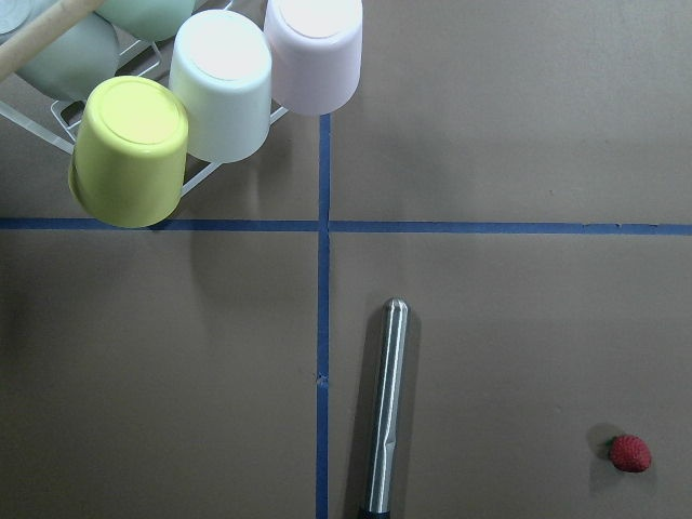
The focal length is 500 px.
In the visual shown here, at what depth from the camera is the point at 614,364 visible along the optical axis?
0.443 m

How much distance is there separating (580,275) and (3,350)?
1.654 ft

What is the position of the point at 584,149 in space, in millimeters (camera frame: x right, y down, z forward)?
(217, -103, 458)

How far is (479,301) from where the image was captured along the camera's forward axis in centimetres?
44.3

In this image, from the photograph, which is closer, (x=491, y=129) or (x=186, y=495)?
(x=186, y=495)

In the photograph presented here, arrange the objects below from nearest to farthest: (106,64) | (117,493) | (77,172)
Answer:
(77,172)
(106,64)
(117,493)

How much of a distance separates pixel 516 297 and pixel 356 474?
206 mm

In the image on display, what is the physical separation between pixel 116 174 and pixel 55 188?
17.9 cm

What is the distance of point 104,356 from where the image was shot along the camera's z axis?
42.8 cm

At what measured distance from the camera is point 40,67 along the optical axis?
0.333 meters

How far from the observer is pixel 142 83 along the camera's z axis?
0.301 m

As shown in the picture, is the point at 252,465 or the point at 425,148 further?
the point at 425,148

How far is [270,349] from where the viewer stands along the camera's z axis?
434mm

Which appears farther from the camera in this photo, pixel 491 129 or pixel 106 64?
pixel 491 129

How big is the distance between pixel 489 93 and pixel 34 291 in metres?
0.438

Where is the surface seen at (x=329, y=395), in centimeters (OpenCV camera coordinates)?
(-1.5, 11.4, 43.2)

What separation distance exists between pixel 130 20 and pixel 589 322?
1.448ft

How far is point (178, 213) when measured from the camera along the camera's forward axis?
0.441 meters

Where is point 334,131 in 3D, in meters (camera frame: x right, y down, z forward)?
(-0.011, -0.118, 0.452)

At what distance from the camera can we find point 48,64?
1.093ft

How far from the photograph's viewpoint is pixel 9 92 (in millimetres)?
446

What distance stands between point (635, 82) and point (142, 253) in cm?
47.4

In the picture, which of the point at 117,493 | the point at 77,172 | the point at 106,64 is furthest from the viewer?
the point at 117,493
